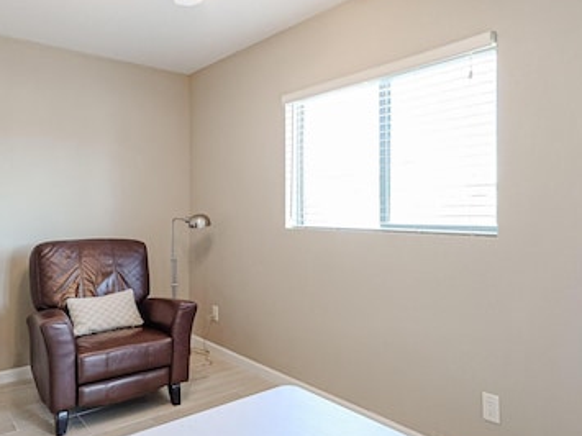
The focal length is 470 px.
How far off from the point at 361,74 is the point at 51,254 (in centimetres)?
235

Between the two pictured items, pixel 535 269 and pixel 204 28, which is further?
pixel 204 28

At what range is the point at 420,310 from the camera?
2.42 metres

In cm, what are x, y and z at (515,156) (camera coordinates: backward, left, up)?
(-203, -97, 27)

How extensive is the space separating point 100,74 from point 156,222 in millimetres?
1299

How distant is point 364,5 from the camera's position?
2659 mm

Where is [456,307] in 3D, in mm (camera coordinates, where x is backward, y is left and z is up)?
(-2259, -792, -425)

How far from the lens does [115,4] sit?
278 centimetres

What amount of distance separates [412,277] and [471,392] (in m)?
0.59

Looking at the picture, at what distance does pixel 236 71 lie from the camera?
3.69m

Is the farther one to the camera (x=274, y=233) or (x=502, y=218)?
(x=274, y=233)

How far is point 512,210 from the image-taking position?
2.04 metres

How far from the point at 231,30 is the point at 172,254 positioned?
6.46 ft

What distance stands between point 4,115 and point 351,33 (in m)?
2.50

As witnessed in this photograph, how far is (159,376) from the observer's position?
2.90 meters

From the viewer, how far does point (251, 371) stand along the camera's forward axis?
11.7 feet

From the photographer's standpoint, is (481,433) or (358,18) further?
(358,18)

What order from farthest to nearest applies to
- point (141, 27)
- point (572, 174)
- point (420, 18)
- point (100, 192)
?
point (100, 192)
point (141, 27)
point (420, 18)
point (572, 174)

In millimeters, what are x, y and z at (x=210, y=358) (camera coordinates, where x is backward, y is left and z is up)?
(-3923, 667, -1159)

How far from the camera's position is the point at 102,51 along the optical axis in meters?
3.63

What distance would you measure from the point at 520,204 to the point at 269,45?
2130 mm

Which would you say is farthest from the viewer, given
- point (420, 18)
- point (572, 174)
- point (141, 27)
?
point (141, 27)

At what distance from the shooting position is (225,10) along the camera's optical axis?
2891mm
